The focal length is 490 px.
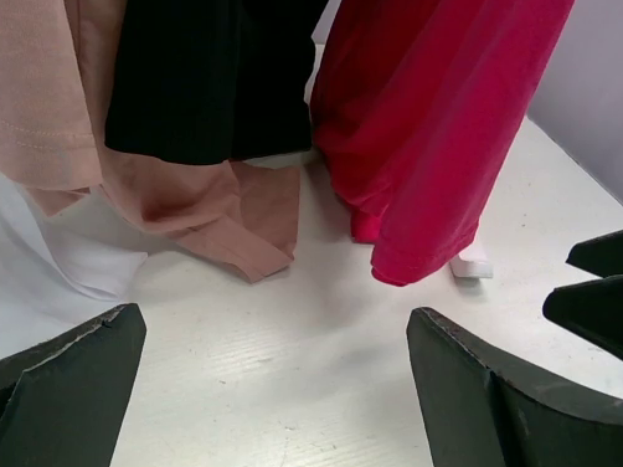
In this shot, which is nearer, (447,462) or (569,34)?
(447,462)

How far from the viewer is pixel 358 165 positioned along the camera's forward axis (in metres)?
0.428

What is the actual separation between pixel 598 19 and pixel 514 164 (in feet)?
0.893

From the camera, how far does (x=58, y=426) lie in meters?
0.095

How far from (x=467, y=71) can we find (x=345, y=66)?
0.815 ft

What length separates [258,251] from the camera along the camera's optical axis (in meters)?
0.401

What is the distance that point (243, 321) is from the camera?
379 millimetres

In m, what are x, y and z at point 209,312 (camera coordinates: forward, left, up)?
(0.376, 0.080, -0.062)

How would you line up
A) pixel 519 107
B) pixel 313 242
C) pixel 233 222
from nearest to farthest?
pixel 519 107 < pixel 233 222 < pixel 313 242

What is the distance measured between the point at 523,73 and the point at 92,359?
0.225 meters

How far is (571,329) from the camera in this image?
209 mm

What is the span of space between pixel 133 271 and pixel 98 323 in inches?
10.96

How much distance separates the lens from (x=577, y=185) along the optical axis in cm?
66.4

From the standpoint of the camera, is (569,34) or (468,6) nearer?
(468,6)

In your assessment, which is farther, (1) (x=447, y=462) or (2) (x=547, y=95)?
(2) (x=547, y=95)

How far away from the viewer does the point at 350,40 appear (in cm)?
48.6

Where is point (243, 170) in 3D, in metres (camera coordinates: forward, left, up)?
(0.494, 0.069, 0.063)

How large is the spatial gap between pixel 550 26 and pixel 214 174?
269 mm

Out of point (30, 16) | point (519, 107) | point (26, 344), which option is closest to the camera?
point (30, 16)

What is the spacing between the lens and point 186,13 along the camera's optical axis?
24.8 centimetres

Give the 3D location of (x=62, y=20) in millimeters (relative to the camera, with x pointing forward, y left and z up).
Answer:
(201, 103, 88)

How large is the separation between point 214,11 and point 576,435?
25.4 centimetres

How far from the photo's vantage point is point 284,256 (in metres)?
0.407
